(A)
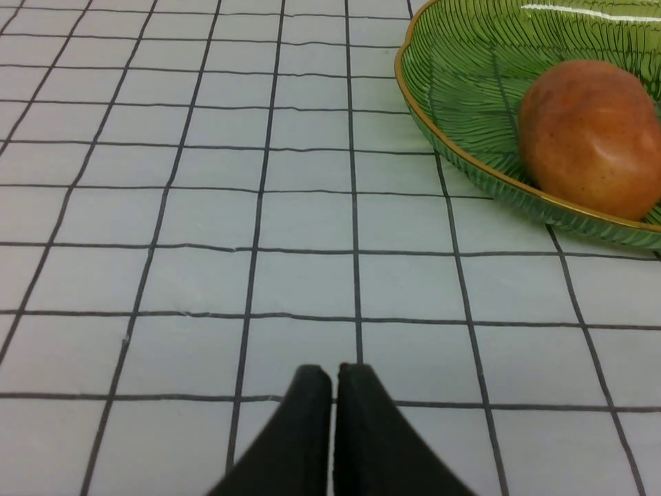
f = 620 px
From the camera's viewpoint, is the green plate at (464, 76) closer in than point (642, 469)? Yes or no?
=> no
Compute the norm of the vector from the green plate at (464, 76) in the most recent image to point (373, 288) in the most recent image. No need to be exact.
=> 18 centimeters or so.
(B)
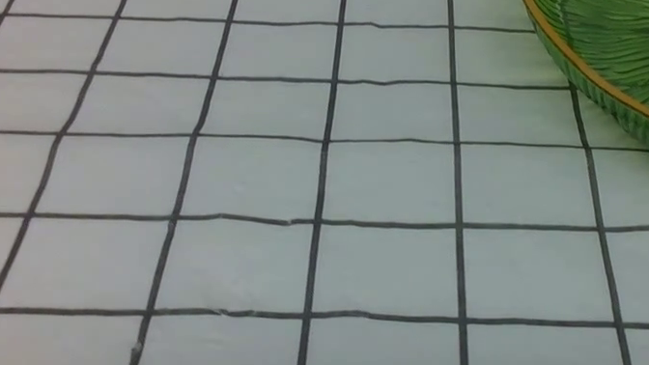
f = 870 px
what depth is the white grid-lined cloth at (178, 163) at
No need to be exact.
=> 31 centimeters or so.
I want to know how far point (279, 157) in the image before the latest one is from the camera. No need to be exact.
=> Close to 34 centimeters.
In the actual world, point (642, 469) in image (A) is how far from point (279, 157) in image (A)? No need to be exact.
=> About 22 centimeters apart.
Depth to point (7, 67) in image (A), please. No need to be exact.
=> Close to 38 centimeters.
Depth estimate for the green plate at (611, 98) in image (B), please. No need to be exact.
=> 28 centimeters, roughly.
